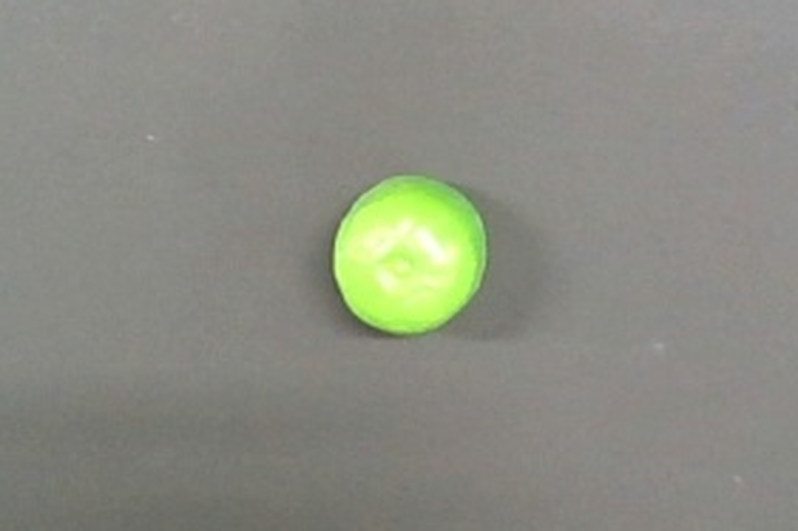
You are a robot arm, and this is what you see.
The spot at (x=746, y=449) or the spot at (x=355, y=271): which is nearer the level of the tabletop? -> the spot at (x=746, y=449)
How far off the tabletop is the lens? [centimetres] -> roughly 58.3 centimeters
